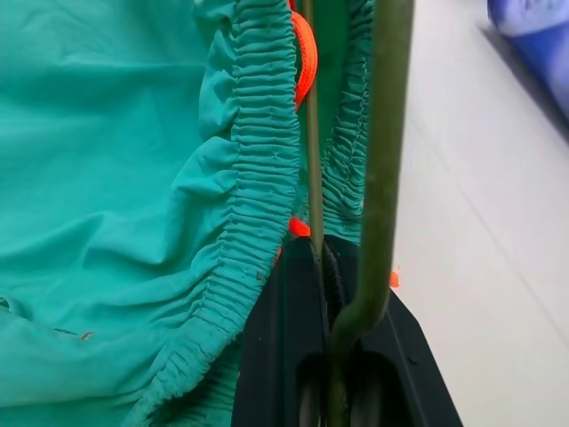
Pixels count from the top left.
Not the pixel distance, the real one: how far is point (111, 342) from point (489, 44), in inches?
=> 20.0 inches
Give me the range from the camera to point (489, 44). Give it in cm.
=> 42.2 centimeters
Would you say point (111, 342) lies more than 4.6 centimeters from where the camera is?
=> yes
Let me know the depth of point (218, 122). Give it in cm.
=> 9.5 centimeters
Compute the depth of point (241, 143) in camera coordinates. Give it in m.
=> 0.093 meters
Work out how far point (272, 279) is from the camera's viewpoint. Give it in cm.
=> 7.3 centimeters
